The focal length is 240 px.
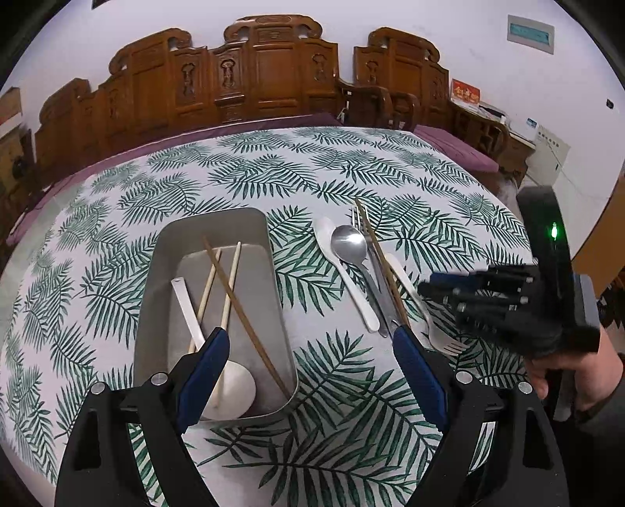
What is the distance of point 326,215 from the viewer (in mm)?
335

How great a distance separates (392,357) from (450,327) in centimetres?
8.0

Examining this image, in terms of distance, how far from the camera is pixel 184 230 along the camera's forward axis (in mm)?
246

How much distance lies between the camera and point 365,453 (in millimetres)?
143

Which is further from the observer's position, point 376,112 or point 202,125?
point 202,125

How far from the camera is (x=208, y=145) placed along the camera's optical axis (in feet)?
1.758

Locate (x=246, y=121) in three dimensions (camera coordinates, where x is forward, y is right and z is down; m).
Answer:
(1.051, -0.341, -0.744)

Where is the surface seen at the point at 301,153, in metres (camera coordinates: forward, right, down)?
(0.484, -0.024, -0.245)

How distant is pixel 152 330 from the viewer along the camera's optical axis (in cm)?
17.1

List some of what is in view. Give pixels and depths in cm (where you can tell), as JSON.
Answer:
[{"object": "white tablecloth", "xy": [297, 172], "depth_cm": 42.0}, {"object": "plain pale wall", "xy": [450, 32]}, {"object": "small red sign", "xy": [466, 92], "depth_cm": 110.7}]

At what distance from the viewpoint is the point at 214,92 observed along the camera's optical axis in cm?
93.2

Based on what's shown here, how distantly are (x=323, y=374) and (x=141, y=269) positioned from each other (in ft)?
0.843

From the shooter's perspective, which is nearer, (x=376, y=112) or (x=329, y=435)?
(x=329, y=435)

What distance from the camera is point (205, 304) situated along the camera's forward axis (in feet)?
0.741

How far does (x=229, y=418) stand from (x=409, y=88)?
5.493 ft

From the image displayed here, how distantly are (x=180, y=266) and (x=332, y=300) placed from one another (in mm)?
183

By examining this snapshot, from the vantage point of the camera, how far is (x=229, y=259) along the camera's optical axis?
26.9cm

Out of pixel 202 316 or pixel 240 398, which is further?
pixel 202 316
